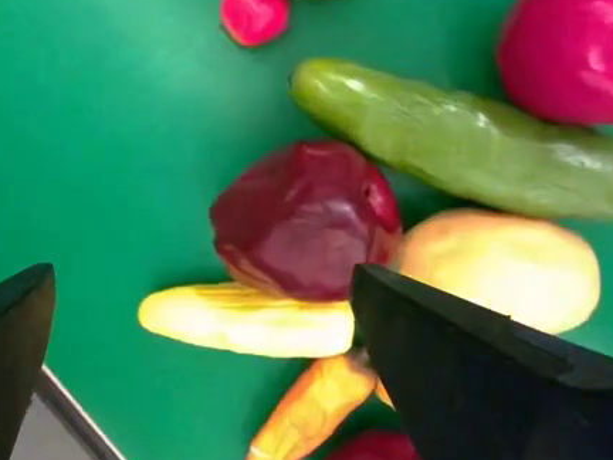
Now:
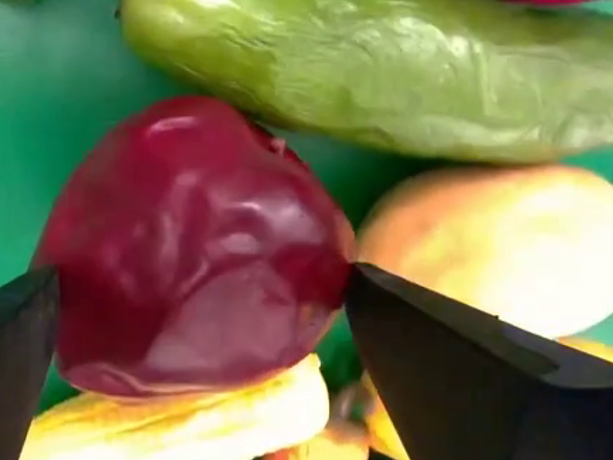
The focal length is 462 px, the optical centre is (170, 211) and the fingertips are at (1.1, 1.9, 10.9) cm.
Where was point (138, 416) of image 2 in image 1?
[231, 300]
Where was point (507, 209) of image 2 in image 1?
[500, 234]
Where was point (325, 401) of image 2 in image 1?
[349, 333]
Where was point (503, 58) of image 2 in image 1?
[509, 144]
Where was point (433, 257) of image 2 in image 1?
[443, 249]
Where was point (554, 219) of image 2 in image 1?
[531, 248]
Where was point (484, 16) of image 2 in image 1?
[509, 119]
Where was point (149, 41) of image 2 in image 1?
[303, 95]
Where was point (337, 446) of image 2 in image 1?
[350, 373]
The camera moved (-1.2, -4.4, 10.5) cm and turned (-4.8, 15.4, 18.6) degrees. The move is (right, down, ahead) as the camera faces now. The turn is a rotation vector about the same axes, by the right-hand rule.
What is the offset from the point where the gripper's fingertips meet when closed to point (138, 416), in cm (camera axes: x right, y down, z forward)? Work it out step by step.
In image 1: (231, 300)
Lens distortion: small
With the camera's turn undone = (231, 300) rotated by (4.8, -15.4, -18.6) degrees = (127, 257)
Shift in y = 257 - 416 = -159 px
Pixels from centre = 257 - 211 = 46 px
Depth = (focal length * move down - pixels from centre * move ahead) / shift = (462 * (-4.4) - 46 * 10.5) / (-159) = (-2032.8 - 483) / (-159) = -2515.8 / (-159) = 15.8 cm
Right of the camera = (x - centre x) * depth / focal length = (138 - 170) * 15.8 / 462 = -1.1 cm
Down from the camera = (y - centre y) * depth / focal length = (416 - 211) * 15.8 / 462 = 7.0 cm
Offset = (right, down, depth) - fingertips = (-1.1, 7.0, 15.8) - (1.1, 1.9, 10.9) = (-2.2, 5.1, 4.9) cm
Between the fingers? no
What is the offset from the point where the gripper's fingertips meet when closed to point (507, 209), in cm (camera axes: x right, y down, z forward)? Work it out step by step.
In image 1: (500, 234)
Lens distortion: small
With the camera's turn undone = (500, 234) rotated by (4.8, -15.4, -18.6) degrees = (329, 121)
Shift in x = 329 - 507 = -178 px
Pixels from centre = 329 - 170 = 159 px
Depth = (focal length * move right - pixels from centre * move ahead) / shift = (462 * (-1.2) - 159 * 10.5) / (-178) = (-554.4 - 1669.5) / (-178) = -2223.9 / (-178) = 12.5 cm
Right of the camera ≈ 9.3 cm
Down from the camera ≈ -0.1 cm
Offset = (right, down, depth) - fingertips = (9.3, -0.1, 12.5) - (1.1, 1.9, 10.9) = (8.2, -2.0, 1.6) cm
Between the fingers? no
